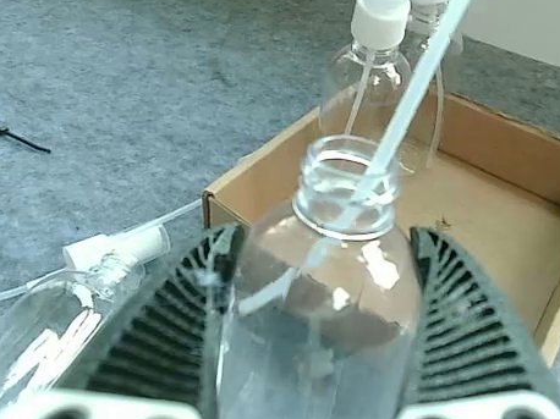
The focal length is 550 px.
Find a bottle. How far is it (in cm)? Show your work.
Pixel: (322, 320)
Endpoints: (232, 279), (416, 279)
Apparent size = 416 - 232 = 184 px
Physical size ≈ 3.6 cm
Depth = focal length · physical size / apparent size = 550 · 3.6 / 184 = 10.8 cm
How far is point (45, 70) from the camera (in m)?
0.375
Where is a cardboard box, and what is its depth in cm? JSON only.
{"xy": [525, 197], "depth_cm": 32.0}
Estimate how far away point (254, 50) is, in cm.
42.6
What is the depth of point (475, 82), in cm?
42.3
